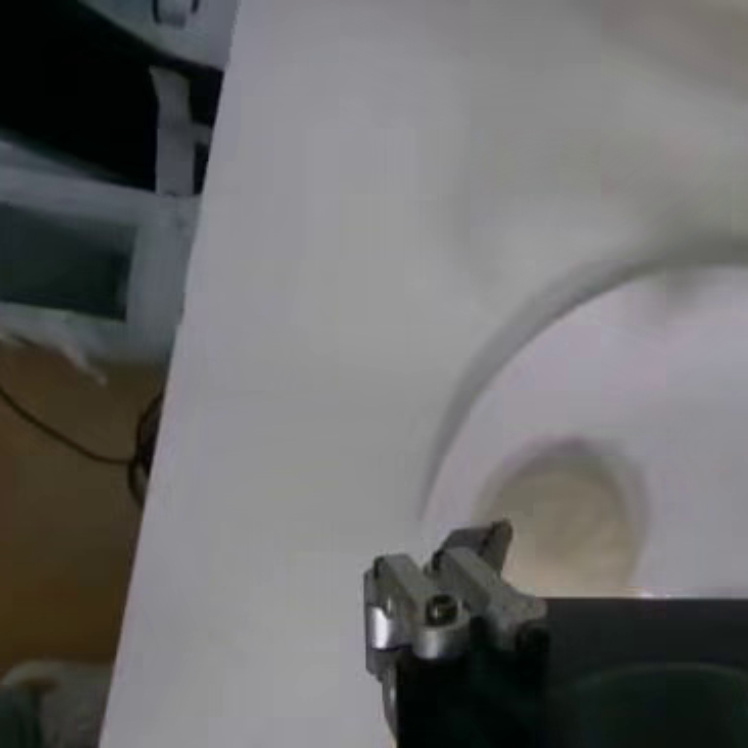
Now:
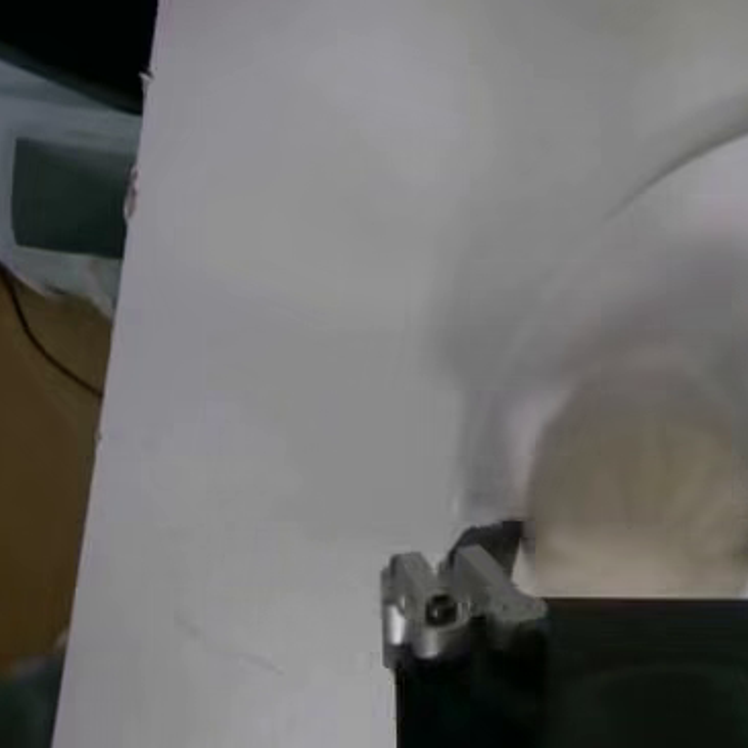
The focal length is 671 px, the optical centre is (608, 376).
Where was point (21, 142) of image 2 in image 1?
[2, 205]
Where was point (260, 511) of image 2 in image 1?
[268, 545]
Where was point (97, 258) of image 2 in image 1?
[74, 314]
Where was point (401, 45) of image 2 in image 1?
[384, 202]
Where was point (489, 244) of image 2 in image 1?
[446, 347]
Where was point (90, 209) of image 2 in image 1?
[65, 268]
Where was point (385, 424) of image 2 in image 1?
[366, 478]
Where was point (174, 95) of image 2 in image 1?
[211, 233]
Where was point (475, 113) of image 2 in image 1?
[437, 252]
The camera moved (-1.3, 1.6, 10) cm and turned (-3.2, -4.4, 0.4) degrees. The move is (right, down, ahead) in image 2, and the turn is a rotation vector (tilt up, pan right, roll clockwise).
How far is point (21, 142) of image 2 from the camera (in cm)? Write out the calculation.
Match in image 1: (2, 205)
Lens distortion: small
Without the rotation = (2, 205) rotated by (3.2, 4.4, -0.4) degrees = (80, 181)
Parallax in x = 80 - 21 = 59 px
Pixels from centre = 80 - 608 = -528 px
Depth = (focal length * move right - pixels from centre * move ahead) / parallax = (671 * (-1.3) - (-528) * 10) / 59 = (-872.3 - (-5280)) / 59 = 4407.7 / 59 = 74.7 cm
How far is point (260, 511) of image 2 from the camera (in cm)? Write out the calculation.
Match in image 1: (268, 545)
Lens distortion: small
Without the rotation = (268, 545) rotated by (3.2, 4.4, -0.4) degrees = (335, 503)
Parallax in x = 335 - 260 = 75 px
Pixels from centre = 335 - 608 = -273 px
Depth = (focal length * move right - pixels from centre * move ahead) / parallax = (671 * (-1.3) - (-273) * 10) / 75 = (-872.3 - (-2730)) / 75 = 1857.7 / 75 = 24.8 cm
